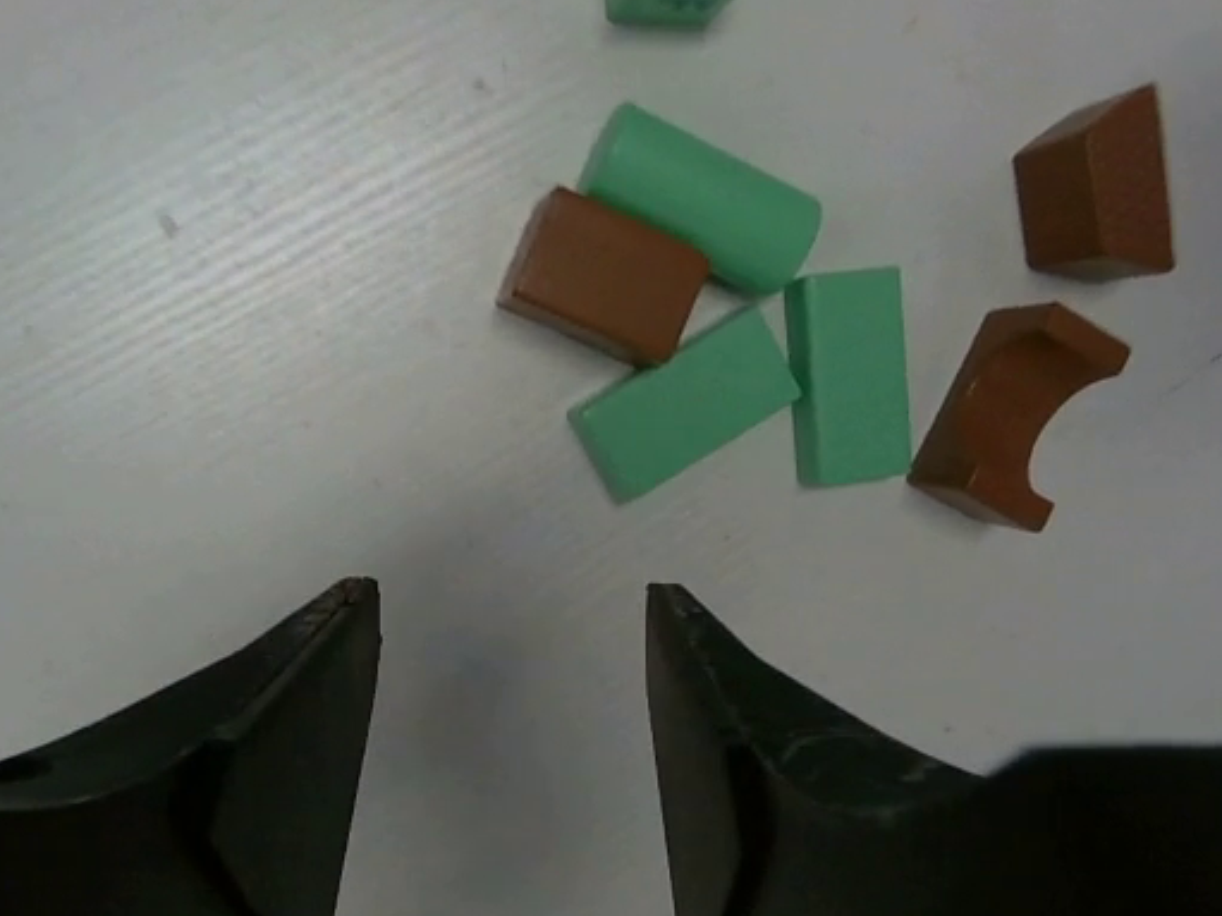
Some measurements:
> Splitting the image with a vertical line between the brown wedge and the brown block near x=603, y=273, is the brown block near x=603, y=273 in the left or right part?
Left.
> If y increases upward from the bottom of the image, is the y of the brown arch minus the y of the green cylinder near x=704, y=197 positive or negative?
Negative.
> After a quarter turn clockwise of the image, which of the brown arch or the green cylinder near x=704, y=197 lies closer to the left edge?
The brown arch.
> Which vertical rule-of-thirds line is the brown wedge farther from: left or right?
Left.
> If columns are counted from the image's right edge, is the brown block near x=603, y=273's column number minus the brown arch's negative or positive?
Positive.
